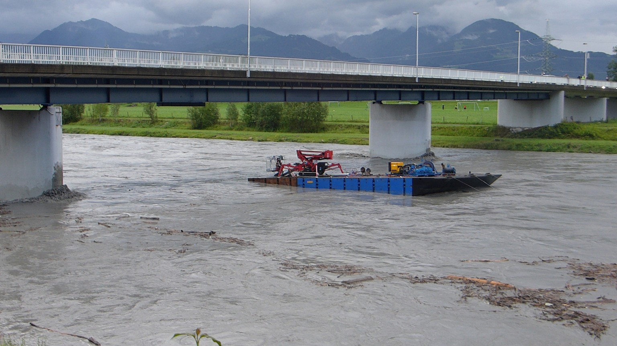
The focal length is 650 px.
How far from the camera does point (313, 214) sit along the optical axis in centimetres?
2922

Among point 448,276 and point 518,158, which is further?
point 518,158

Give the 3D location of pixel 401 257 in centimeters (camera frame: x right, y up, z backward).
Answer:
(297, -272, -2081)

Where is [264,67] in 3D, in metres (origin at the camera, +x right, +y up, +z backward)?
(-2.68, 6.46, -39.72)

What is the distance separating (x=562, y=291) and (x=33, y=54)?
23842mm

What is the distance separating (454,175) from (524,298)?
2023cm

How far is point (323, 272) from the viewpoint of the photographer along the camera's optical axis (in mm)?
19078

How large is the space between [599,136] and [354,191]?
1518 inches

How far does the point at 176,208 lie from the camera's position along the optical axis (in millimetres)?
30516

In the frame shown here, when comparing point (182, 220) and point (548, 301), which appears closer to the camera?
point (548, 301)

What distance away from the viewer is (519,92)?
218 feet

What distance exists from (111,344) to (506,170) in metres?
37.7

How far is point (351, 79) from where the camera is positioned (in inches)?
1793

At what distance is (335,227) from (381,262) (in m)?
5.99

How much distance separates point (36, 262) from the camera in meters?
20.3

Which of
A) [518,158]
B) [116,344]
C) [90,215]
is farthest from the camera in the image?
[518,158]

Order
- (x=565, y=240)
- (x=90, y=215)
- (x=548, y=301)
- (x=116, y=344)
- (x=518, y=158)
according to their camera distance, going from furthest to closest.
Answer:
1. (x=518, y=158)
2. (x=90, y=215)
3. (x=565, y=240)
4. (x=548, y=301)
5. (x=116, y=344)

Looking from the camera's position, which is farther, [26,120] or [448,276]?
[26,120]

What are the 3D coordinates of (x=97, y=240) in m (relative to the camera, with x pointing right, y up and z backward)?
(-7.57, -2.43, -23.33)

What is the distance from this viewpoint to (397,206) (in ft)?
104

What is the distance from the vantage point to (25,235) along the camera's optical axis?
24.1m

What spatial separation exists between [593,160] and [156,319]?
1768 inches

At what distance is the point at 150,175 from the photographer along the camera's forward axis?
4391cm
